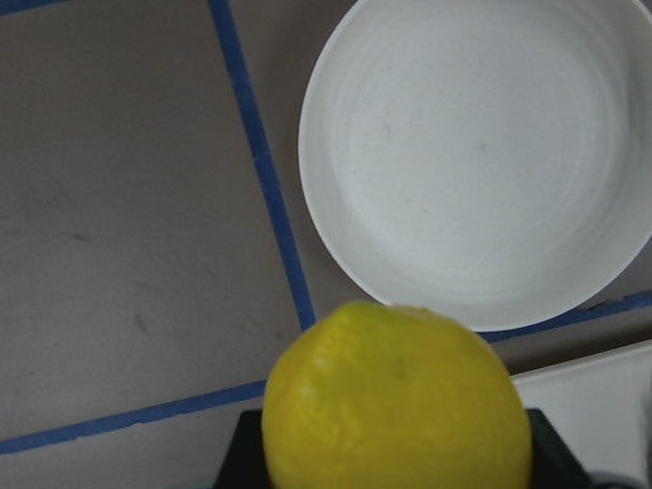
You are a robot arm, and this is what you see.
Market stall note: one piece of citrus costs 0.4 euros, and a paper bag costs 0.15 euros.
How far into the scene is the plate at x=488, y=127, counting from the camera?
about 31.3 cm
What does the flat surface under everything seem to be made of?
It looks like smooth tiles or panels, though it's hard to be certain from here.
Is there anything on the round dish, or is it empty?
The round dish is empty.
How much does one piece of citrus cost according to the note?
0.4 euros
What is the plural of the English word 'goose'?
Geese
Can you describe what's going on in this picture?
A yellow, lemon-like object is held close to the camera at the bottom of the view, with dark gripper parts beside it. Beyond it, a white round dish sits on a grey-brown surface crossed by blue lines. Part of a pale, flat object shows at the lower right.
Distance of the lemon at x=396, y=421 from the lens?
about 13.0 cm
